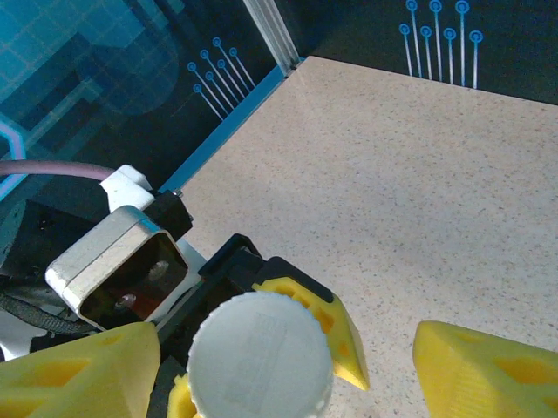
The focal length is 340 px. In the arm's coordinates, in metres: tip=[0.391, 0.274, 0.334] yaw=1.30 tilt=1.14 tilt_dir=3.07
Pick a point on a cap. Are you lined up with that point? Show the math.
Cap: at (260, 360)
Where the gripper would land if lowered vertically: (285, 339)
Error right in the image ≈ -0.007 m
Error up in the image ≈ -0.005 m
Image right, in the arm's axes = (cos(yaw), sin(yaw)) = (cos(1.30), sin(1.30)) = (0.267, 0.964)
Image up, in the arm's axes = (-sin(yaw), cos(yaw)) = (-0.964, 0.267)
Move = error right × image right + error up × image up = -0.007 × (0.267, 0.964) + (-0.005) × (-0.964, 0.267) = (0.003, -0.008) m
Target = tip + move = (0.391, 0.274) + (0.003, -0.008) = (0.394, 0.266) m
Distance to move = √(0.003² + (-0.008)²) = 0.009 m
Lined up (within 0.02 m)? 0.009 < 0.02, so yes
